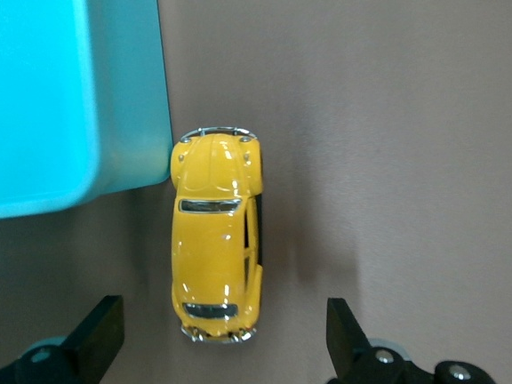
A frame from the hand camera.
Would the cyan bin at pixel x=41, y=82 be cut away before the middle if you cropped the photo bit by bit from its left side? yes
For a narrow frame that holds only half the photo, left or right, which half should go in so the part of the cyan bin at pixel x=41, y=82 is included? left
